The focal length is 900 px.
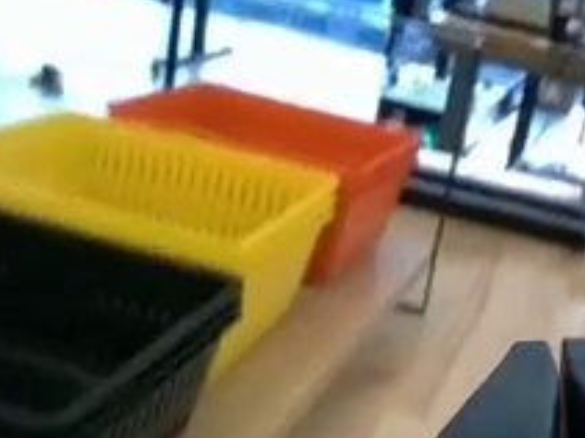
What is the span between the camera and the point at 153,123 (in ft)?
1.726

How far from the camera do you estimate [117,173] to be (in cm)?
48.2

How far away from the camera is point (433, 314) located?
598 millimetres

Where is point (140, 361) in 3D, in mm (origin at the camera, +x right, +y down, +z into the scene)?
(-44, 43, 282)

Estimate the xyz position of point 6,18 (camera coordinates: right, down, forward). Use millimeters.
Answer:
(-1438, -1043, 5030)

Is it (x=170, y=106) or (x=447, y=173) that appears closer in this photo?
(x=170, y=106)

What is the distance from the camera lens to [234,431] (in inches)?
14.62

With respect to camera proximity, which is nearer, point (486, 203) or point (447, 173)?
point (486, 203)

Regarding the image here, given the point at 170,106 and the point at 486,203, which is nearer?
the point at 170,106

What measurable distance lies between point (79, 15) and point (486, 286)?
4.764 meters

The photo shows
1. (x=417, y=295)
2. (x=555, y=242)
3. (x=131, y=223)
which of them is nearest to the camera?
(x=131, y=223)

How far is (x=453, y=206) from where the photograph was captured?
0.787 metres

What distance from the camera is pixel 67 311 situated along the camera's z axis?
14.69 inches

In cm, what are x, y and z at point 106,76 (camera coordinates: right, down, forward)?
(-81.8, -65.4, 435.8)

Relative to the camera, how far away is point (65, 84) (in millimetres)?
4224

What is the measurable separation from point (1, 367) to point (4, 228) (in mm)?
54

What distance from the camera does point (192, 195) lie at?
0.477 m

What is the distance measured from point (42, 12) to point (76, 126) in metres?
4.931

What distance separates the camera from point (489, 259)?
70.4cm

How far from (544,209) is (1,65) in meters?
4.045

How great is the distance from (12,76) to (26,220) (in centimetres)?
421.0

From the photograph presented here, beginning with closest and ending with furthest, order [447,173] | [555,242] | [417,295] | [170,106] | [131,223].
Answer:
[131,223], [170,106], [417,295], [555,242], [447,173]

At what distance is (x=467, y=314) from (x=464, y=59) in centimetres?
153.2
